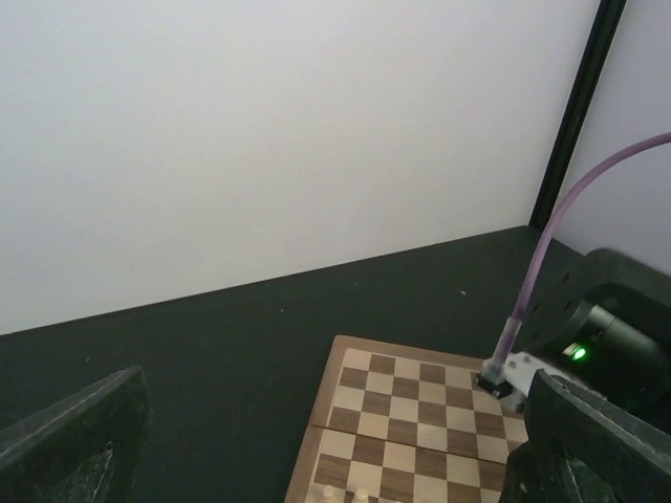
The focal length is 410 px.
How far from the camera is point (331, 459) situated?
392mm

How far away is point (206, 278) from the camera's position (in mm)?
673

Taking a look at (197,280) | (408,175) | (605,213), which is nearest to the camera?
(197,280)

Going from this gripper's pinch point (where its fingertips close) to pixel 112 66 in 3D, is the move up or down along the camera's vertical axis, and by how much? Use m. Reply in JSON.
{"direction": "up", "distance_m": 0.255}

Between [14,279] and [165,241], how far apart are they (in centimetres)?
19.8

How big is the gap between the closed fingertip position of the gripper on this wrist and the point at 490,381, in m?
0.244

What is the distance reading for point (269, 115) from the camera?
0.585 m

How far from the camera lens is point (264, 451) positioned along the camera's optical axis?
42.2cm

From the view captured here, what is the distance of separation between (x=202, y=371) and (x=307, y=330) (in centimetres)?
15.0

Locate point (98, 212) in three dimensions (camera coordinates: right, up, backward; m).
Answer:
(-0.325, 0.057, -0.553)

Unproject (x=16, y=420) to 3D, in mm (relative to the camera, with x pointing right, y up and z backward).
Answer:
(-351, -181, -444)

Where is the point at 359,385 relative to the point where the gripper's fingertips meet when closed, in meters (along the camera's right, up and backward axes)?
(0.024, -0.117, -0.376)

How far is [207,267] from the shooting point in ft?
2.179

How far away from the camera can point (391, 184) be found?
2.411 feet

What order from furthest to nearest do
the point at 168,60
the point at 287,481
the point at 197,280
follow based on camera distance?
the point at 197,280 → the point at 168,60 → the point at 287,481

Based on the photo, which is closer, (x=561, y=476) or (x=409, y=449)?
(x=561, y=476)

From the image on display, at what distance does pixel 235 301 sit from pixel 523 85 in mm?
638

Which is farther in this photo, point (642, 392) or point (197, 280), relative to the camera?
point (197, 280)

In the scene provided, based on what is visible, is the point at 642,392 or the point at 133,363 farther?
the point at 133,363

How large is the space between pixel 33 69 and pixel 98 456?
1.744 ft

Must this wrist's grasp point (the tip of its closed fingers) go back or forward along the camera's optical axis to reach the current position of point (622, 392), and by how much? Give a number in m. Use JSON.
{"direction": "forward", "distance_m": 0.106}

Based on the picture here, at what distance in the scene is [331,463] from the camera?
0.388 meters

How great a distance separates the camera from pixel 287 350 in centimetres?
54.8

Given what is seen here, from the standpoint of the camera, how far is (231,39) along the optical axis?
517 mm

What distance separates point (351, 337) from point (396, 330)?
0.280 feet

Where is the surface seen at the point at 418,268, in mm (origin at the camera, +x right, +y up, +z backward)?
(145, -26, -736)

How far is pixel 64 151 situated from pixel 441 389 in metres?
0.538
